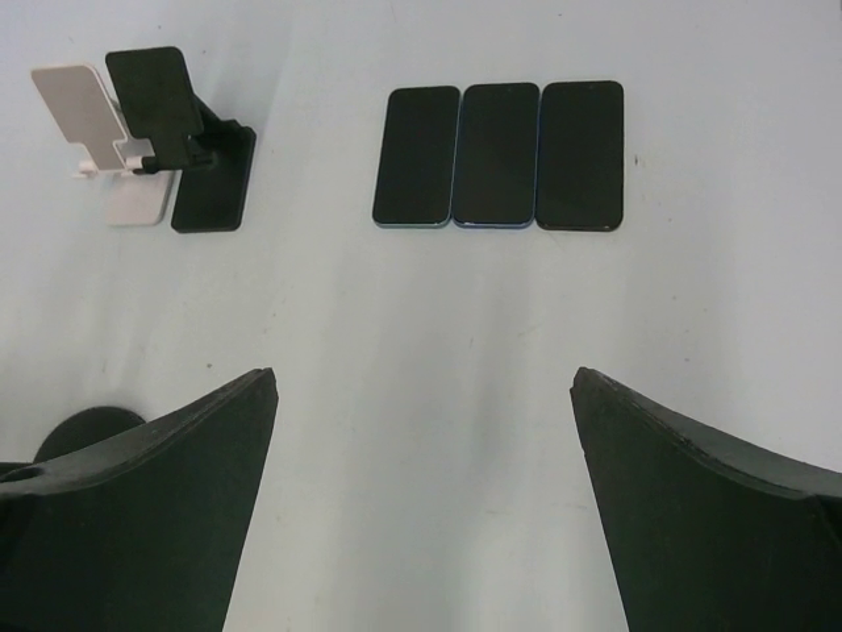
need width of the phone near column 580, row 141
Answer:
7.0 centimetres
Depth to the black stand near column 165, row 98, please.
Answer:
41.3 centimetres
